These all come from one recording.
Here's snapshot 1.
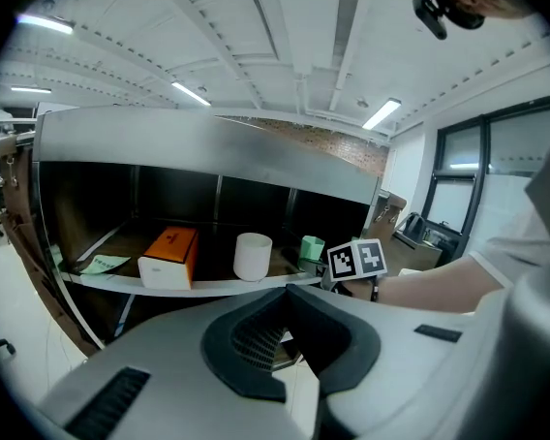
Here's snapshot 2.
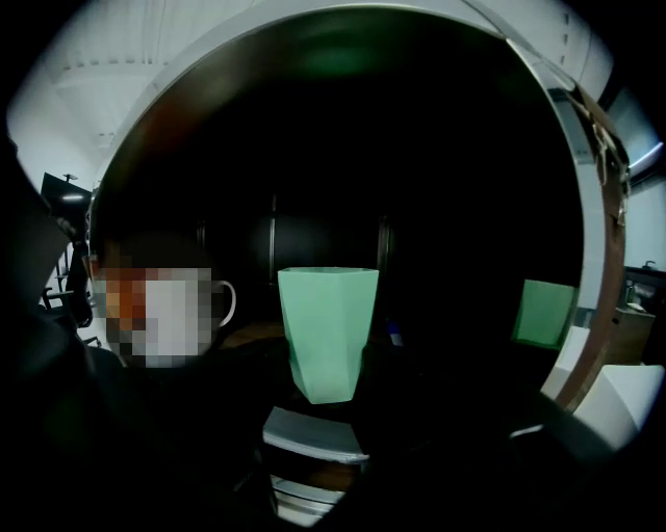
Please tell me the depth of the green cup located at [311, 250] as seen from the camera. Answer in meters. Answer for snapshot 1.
The green cup located at [311, 250] sits 0.37 metres from the camera.

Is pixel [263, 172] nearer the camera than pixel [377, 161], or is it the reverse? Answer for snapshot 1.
Depth-wise, of pixel [263, 172] and pixel [377, 161], the nearer is pixel [263, 172].

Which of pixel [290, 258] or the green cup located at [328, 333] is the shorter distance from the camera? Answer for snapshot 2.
Looking at pixel [290, 258] and the green cup located at [328, 333], the camera sits closer to the green cup located at [328, 333].

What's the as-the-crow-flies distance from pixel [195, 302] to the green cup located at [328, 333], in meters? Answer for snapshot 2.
From pixel [195, 302] to the green cup located at [328, 333] it is 0.14 metres.

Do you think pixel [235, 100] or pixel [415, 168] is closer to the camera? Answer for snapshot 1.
Between pixel [235, 100] and pixel [415, 168], the one closer to the camera is pixel [415, 168].

